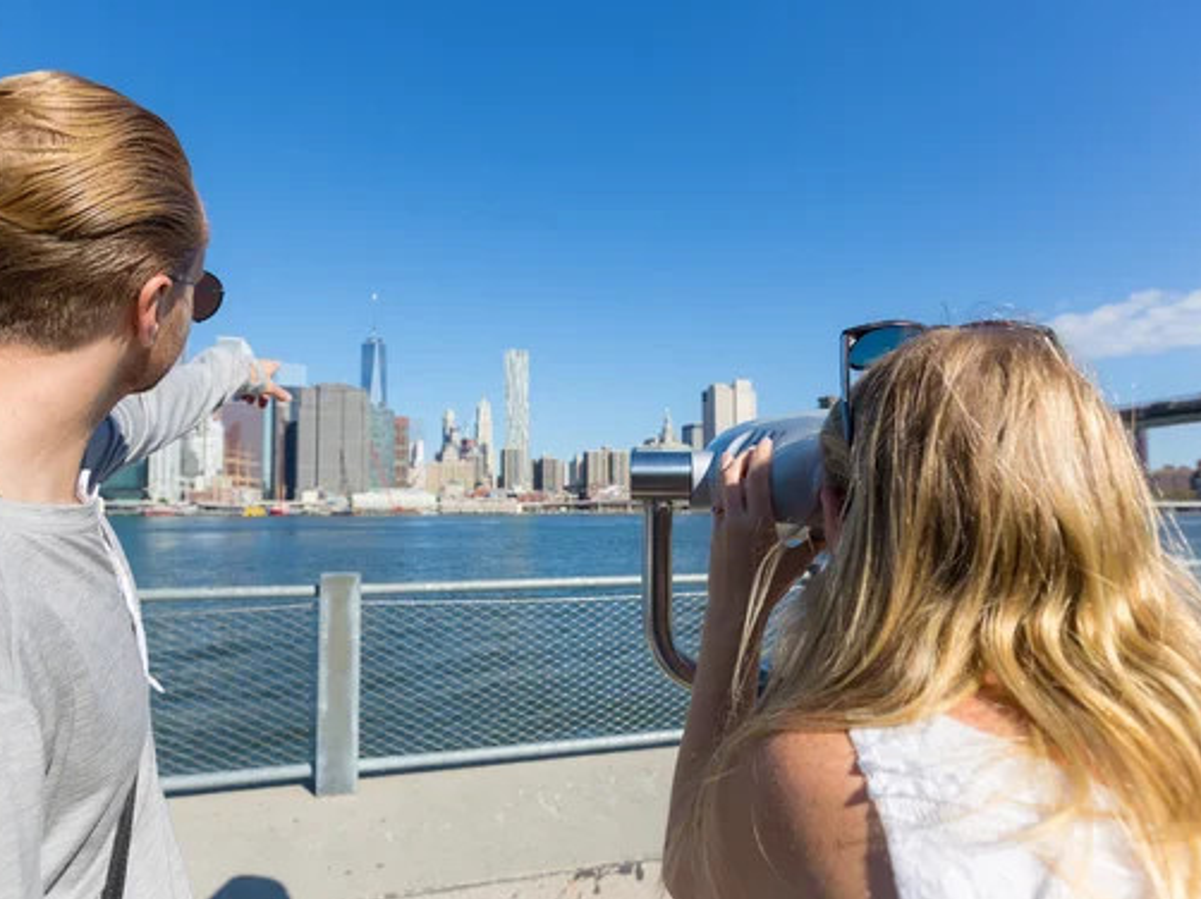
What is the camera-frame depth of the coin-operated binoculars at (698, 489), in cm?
110.7
